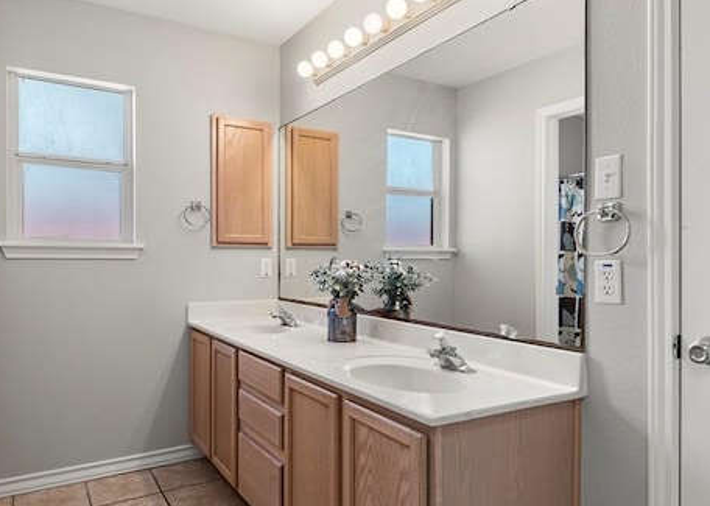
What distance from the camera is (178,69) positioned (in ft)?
9.09

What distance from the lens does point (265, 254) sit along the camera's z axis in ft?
10.0

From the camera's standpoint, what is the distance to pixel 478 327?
5.94 feet

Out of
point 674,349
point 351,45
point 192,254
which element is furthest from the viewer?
point 192,254

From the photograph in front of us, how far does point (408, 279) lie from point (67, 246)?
5.53 feet

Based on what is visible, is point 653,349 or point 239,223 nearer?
point 653,349

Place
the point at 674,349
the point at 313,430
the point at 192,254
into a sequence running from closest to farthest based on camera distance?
the point at 674,349 < the point at 313,430 < the point at 192,254

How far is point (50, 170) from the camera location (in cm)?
248

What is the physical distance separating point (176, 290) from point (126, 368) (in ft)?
1.58

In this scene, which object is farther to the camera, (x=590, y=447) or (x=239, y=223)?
(x=239, y=223)

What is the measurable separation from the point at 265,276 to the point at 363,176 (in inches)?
39.5

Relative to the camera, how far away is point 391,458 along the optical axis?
1.31m

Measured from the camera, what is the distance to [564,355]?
1523 mm

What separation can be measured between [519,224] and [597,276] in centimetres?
32

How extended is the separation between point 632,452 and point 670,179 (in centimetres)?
71

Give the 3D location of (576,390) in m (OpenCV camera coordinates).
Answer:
(0.62, 0.38, 1.48)

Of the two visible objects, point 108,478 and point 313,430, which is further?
point 108,478

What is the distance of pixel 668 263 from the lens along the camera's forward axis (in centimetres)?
132

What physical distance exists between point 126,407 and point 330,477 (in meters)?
1.59

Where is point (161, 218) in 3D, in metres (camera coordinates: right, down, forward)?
(-1.06, -0.19, 2.70)

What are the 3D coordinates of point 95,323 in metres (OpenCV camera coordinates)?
(-1.34, 0.36, 2.55)

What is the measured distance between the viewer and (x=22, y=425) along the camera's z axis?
2.38 m

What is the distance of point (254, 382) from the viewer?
2031mm
